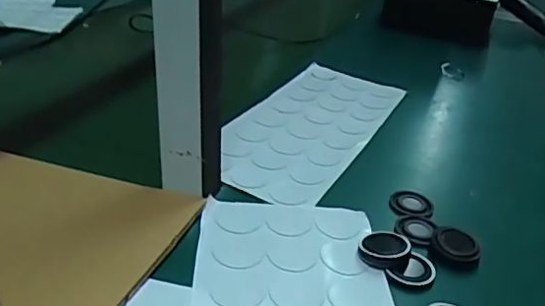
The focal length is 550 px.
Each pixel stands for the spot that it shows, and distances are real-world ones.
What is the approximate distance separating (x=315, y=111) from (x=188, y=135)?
245 mm

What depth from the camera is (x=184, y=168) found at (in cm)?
44.8

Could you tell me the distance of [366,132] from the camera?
609mm

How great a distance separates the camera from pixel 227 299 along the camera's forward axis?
0.375 m

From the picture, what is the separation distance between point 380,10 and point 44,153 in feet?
2.027

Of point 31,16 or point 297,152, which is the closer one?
point 297,152

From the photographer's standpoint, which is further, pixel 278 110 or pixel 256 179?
pixel 278 110

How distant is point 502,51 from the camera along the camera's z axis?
0.965m

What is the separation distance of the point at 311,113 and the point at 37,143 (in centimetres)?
42.9

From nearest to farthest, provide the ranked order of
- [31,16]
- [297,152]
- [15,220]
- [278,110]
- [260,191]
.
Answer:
[15,220] → [260,191] → [297,152] → [278,110] → [31,16]

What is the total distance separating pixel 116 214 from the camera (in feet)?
1.425

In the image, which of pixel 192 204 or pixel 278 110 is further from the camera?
pixel 278 110

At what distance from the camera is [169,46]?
405mm

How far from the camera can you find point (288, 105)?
0.650 m

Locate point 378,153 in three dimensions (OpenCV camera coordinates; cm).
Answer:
(11.3, 0.1, 58.3)

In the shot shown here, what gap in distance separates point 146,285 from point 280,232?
117mm

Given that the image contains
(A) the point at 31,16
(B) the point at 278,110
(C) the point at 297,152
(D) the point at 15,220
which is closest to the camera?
(D) the point at 15,220

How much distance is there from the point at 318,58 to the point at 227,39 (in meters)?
0.174

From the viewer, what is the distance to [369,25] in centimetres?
95.9

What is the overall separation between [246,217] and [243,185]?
47mm

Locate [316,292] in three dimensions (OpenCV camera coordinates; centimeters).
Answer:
(3.1, 9.9, 38.8)

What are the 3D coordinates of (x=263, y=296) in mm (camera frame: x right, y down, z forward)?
(-6, 100, 381)

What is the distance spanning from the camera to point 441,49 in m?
0.943
